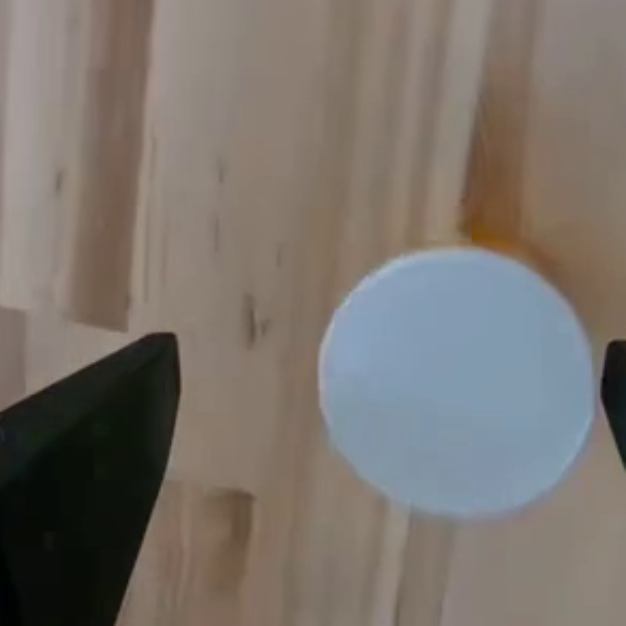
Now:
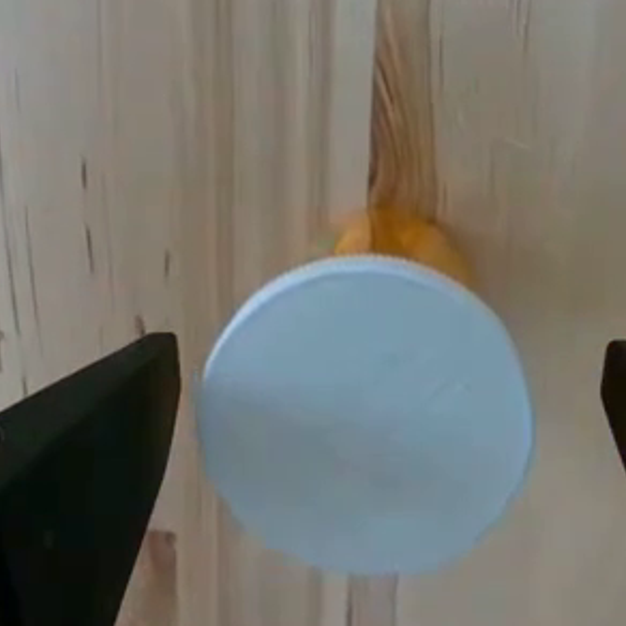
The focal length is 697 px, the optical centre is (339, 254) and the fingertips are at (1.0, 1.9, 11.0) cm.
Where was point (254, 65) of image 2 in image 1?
[374, 91]
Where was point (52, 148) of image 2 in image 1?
[193, 148]
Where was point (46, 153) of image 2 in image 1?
[190, 151]
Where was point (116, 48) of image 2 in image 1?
[261, 70]
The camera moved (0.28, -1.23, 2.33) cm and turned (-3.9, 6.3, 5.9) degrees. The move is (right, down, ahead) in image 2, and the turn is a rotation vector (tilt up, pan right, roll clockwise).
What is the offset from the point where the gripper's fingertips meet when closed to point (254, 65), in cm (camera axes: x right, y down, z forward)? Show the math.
In image 1: (374, 91)
Lens distortion: small
With the camera's turn undone = (374, 91) rotated by (3.9, -6.3, -5.9) degrees = (278, 41)
Parallax in x = 278 - 254 = 24 px
Pixels from centre = 278 - 339 = -61 px
Depth = (focal length * move right - pixels from centre * move ahead) / parallax = (697 * 0.28 - (-61) * 2.33) / 24 = (195.16 - (-142.13)) / 24 = 337.29 / 24 = 14.1 cm
Right of the camera = (x - centre x) * depth / focal length = (254 - 339) * 14.1 / 697 = -1.7 cm
Down from the camera = (y - centre y) * depth / focal length = (65 - 254) * 14.1 / 697 = -3.8 cm
From the fingertips = (right, down, depth) - fingertips = (-1.7, -3.8, 14.1) - (1.0, 1.9, 11.0) = (-2.7, -5.7, 3.1) cm
Would the fingertips close on that exact spot? no
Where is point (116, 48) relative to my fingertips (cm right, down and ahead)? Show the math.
In image 1: (261, 70)
Lens distortion: small
With the camera's turn undone = (261, 70) rotated by (3.9, -6.3, -5.9) degrees = (158, 27)
Parallax in x = 158 - 116 = 42 px
Pixels from centre = 158 - 339 = -181 px
Depth = (focal length * move right - pixels from centre * move ahead) / parallax = (697 * 0.28 - (-181) * 2.33) / 42 = (195.16 - (-421.73)) / 42 = 616.89 / 42 = 14.7 cm
Right of the camera = (x - centre x) * depth / focal length = (116 - 339) * 14.7 / 697 = -4.7 cm
Down from the camera = (y - centre y) * depth / focal length = (48 - 254) * 14.7 / 697 = -4.3 cm
From the fingertips = (right, down, depth) - fingertips = (-4.7, -4.3, 14.7) - (1.0, 1.9, 11.0) = (-5.7, -6.2, 3.7) cm
Would the fingertips close on that exact spot? no
